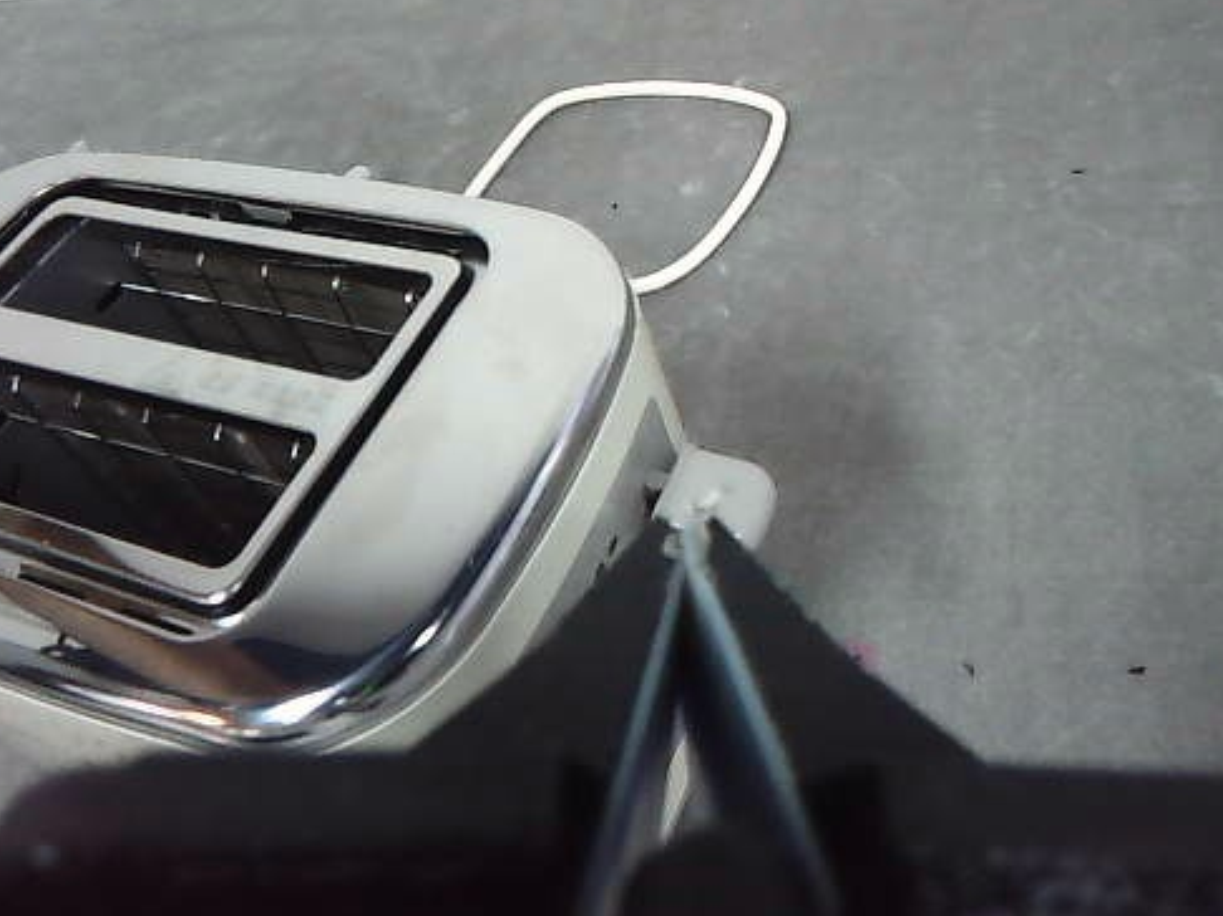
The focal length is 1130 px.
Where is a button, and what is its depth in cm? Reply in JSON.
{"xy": [715, 486], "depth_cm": 29.0}
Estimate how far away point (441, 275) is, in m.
0.29
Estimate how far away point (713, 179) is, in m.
0.58
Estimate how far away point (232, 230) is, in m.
0.32
